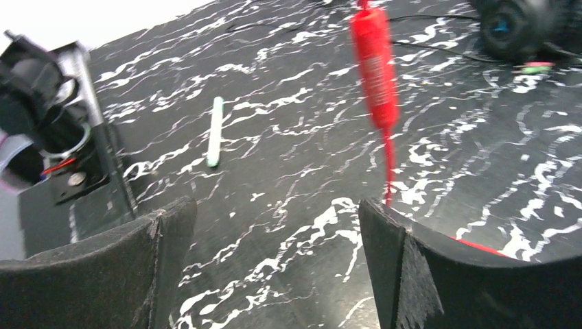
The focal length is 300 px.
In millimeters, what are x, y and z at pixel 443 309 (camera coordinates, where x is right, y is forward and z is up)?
(36, 70, -34)

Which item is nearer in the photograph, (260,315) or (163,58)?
(260,315)

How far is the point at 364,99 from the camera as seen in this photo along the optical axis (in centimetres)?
42.2

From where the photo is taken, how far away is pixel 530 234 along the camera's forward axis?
0.29m

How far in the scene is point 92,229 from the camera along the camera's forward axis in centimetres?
34.8

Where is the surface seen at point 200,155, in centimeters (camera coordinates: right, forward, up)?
(-12.0, 39.4, 1.5)

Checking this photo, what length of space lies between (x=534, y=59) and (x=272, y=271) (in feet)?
1.53

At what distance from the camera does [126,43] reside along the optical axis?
0.59 m

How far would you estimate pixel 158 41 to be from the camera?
58.5 centimetres

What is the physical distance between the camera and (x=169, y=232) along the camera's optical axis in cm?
11.7

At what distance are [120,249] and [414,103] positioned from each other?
404mm

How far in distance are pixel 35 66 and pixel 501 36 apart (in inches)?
23.24

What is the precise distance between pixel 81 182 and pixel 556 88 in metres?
0.64

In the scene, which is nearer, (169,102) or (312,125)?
(312,125)

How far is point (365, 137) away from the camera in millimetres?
380

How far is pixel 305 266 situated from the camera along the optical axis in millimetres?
293

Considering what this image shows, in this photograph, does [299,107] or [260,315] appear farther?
[299,107]

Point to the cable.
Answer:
(373, 61)
